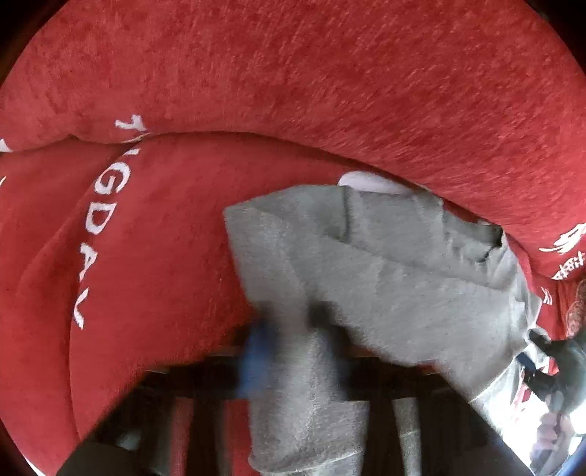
**Question:** What's the depth to point <280, 189>? Reply in plain English.
**Answer:** It's about 18.9 centimetres away.

**Question:** Pick the farther one: point <298, 248> or point <242, 74>. Reply in plain English.
**Answer:** I think point <298, 248>.

**Question:** which one is more distant point <400, 174> or point <339, 144>
Reply in plain English.
**Answer:** Point <400, 174> is more distant.

**Question:** What's the range from the camera to point <177, 260>? Reply in plain English.
**Answer:** It's roughly 15.5 centimetres from the lens.

**Question:** Estimate how far point <280, 189> lies from point <242, 74> in the physical scene. Reply in plain English.
**Answer:** I'd say 10.4 centimetres.

**Question:** Depth estimate for point <323, 192>, please. Reply in plain English.
**Answer:** The camera is 18.5 centimetres from point <323, 192>.

